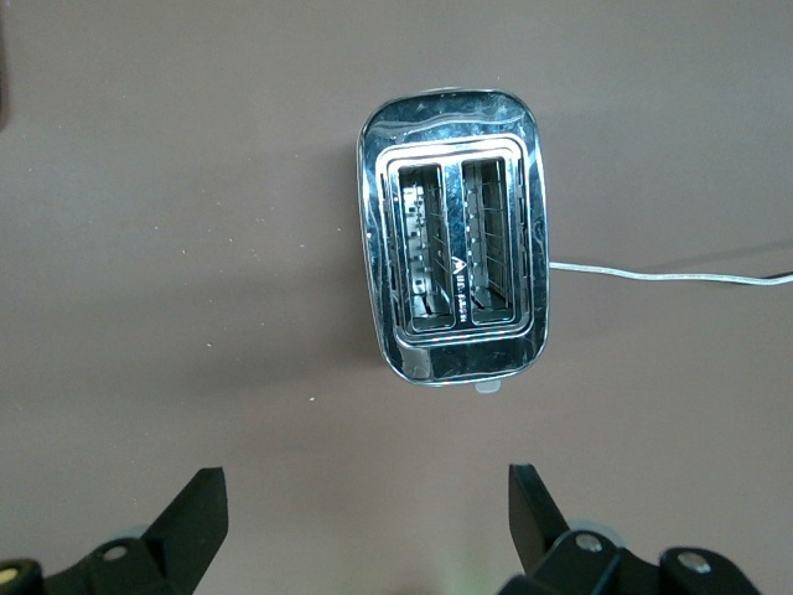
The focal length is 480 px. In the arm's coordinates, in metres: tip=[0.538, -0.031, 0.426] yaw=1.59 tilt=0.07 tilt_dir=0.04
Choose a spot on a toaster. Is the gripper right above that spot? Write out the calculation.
Toaster: pixel (450, 161)
Where the gripper would land: (383, 313)
Offset right in the image: about 0.055 m
Offset up in the image: about 0.127 m
Image right, in the arm's axes = (cos(yaw), sin(yaw)) = (cos(1.59), sin(1.59)) = (-0.019, 1.000)
Image up, in the arm's axes = (-sin(yaw), cos(yaw)) = (-1.000, -0.019)
Move = offset right * image right + offset up * image up = 0.055 * (-0.019, 1.000) + 0.127 * (-1.000, -0.019) = (-0.128, 0.053) m
Goal = tip + move = (0.538, -0.031) + (-0.128, 0.053) = (0.410, 0.022) m
Distance to move = sqrt((-0.128)^2 + 0.053^2) = 0.139 m
Lined up (within 0.02 m)? 0.139 >= 0.02, so no
